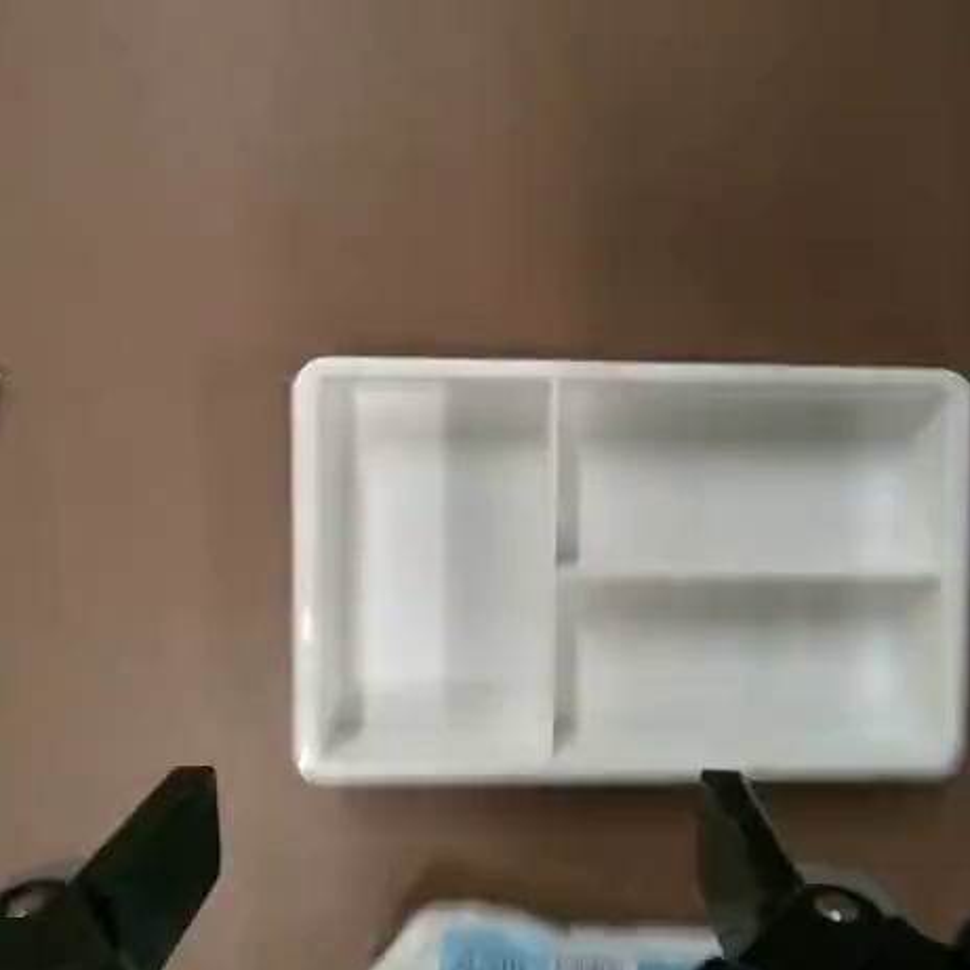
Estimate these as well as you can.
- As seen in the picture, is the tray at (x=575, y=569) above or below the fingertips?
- Above
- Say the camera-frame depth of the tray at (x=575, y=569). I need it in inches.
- 12.2 inches
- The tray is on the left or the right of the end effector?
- Right
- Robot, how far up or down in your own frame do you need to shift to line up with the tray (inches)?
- Up 0.4 inches
